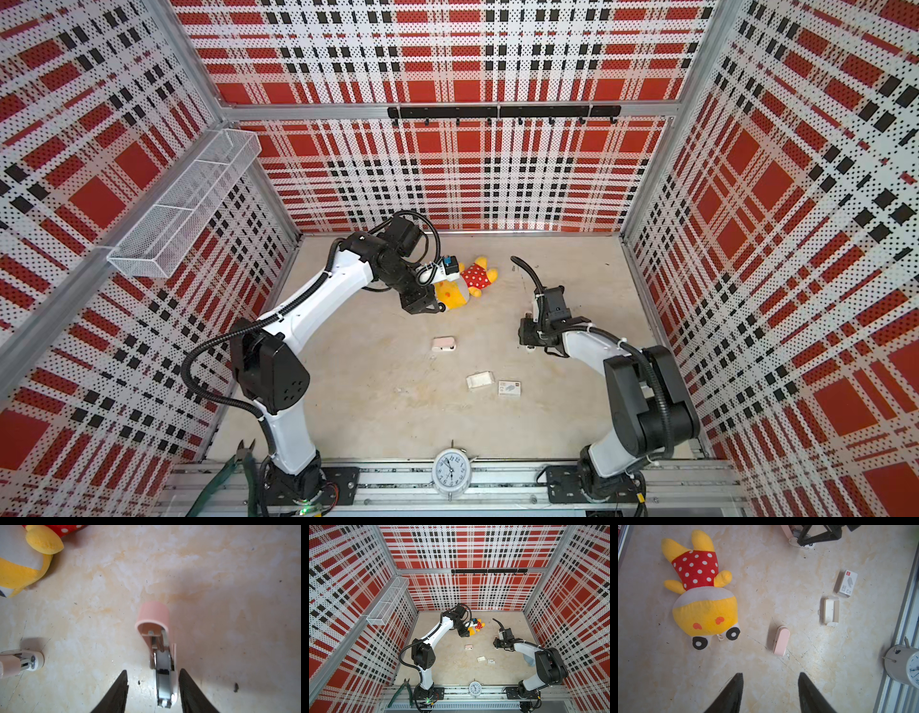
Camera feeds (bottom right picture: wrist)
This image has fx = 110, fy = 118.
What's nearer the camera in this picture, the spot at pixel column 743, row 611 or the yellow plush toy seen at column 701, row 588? yellow plush toy seen at column 701, row 588
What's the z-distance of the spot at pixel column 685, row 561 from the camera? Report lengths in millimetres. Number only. 216
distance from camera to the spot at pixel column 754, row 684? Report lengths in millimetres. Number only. 277
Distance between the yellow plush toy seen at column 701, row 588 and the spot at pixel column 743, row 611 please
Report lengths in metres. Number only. 0.100
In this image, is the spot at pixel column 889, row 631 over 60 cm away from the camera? no
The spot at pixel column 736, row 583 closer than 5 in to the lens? no
